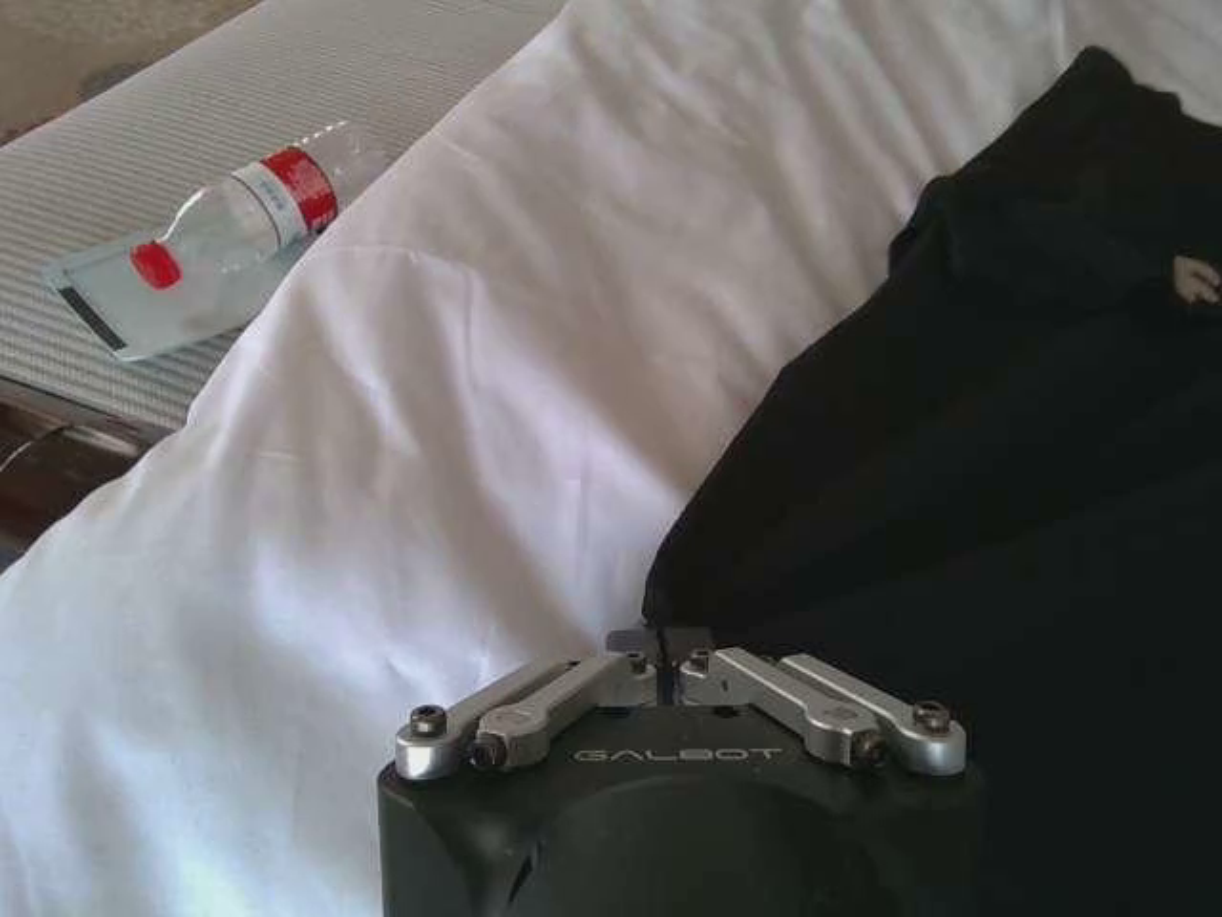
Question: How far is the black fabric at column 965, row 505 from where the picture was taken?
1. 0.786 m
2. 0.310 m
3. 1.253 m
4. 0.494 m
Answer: 2

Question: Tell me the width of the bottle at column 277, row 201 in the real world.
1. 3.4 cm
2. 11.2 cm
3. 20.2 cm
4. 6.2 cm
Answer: 4

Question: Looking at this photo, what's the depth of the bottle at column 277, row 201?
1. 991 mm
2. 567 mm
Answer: 2

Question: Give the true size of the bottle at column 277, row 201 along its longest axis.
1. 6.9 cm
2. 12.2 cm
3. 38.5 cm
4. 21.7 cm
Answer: 4

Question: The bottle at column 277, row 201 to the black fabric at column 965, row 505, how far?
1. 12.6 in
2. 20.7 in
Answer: 2

